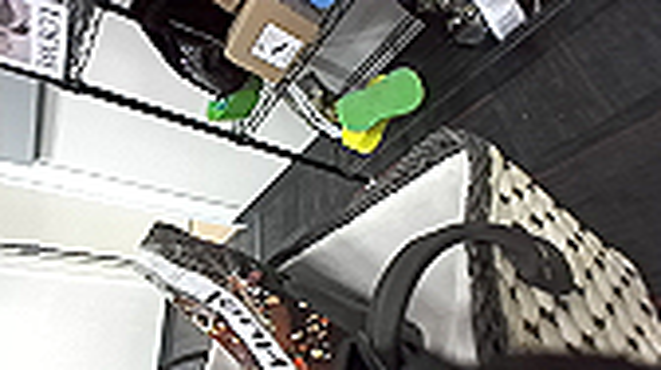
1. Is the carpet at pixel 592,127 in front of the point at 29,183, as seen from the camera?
yes
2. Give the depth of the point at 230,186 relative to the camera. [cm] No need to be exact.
roughly 184 cm
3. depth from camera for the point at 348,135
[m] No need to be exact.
roughly 1.07 m
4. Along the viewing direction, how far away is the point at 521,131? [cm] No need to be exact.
roughly 90 cm
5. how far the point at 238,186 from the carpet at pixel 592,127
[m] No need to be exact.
roughly 1.52 m
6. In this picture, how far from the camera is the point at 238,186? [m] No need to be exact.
roughly 1.86 m
